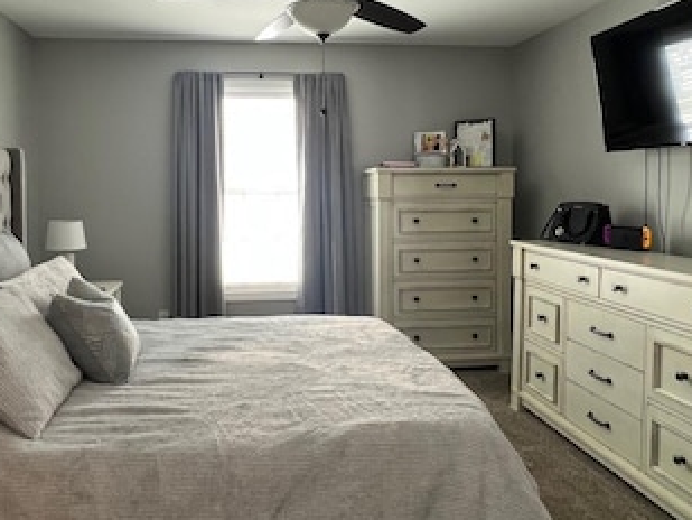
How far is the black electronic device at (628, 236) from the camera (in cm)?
310.9
